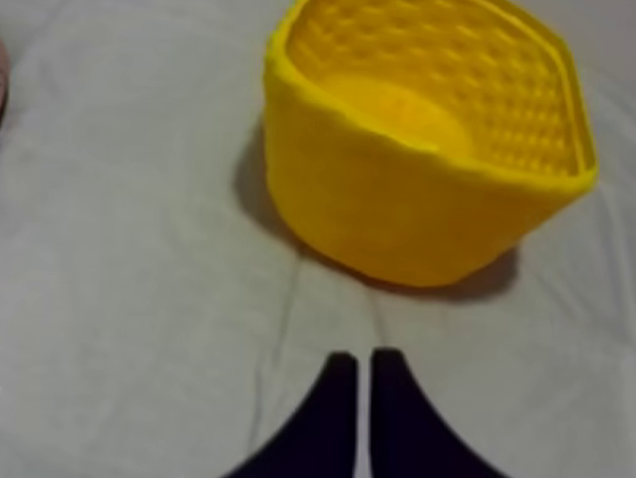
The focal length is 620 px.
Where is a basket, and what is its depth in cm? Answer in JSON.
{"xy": [421, 178], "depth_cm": 27.1}
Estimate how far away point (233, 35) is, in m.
0.450
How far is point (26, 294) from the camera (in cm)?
25.9
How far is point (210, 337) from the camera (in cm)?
28.5
